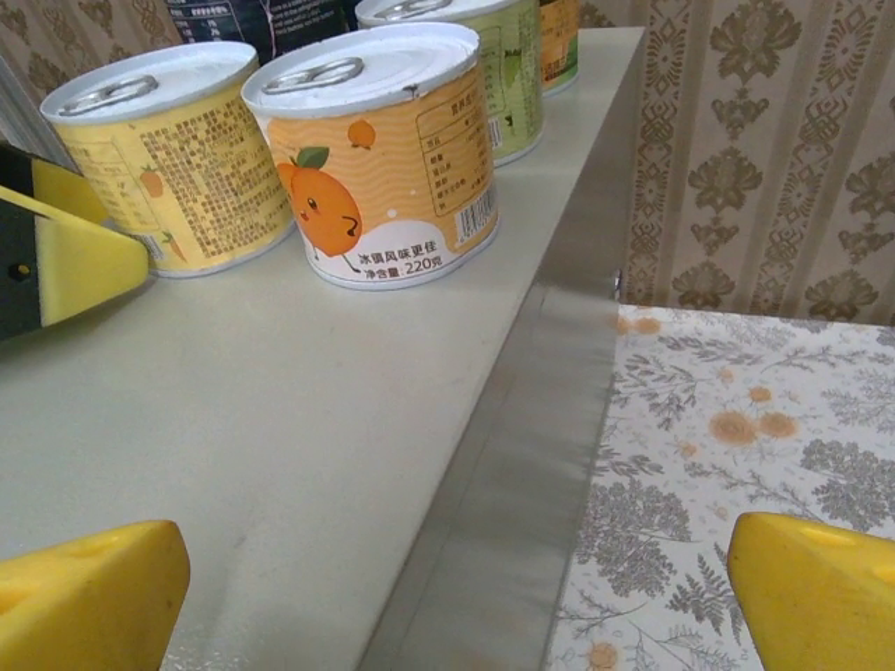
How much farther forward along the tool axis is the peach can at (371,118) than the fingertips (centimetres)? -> 8.6 centimetres
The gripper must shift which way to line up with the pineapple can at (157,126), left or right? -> left
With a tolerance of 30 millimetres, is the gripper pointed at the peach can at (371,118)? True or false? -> false
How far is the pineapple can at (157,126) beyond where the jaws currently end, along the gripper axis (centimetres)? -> 11.5 centimetres
